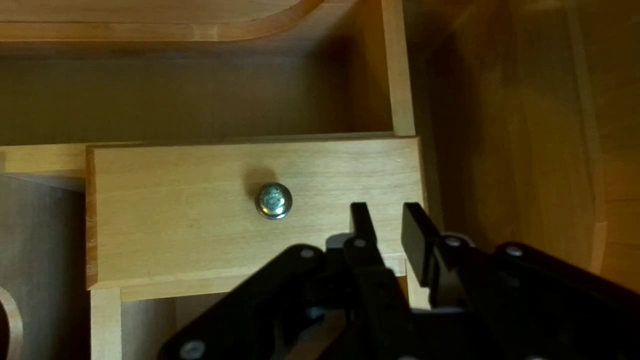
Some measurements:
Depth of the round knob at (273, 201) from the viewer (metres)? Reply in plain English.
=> 0.225m from the camera.
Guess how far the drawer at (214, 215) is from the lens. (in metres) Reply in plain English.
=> Somewhere near 0.235m.
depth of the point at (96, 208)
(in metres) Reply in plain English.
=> Roughly 0.223m from the viewpoint.
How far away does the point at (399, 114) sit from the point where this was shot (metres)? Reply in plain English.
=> Somewhere near 0.278m.
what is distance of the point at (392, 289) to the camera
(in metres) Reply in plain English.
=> Depth: 0.095m.
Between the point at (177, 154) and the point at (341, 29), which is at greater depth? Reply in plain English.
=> The point at (341, 29) is further away.
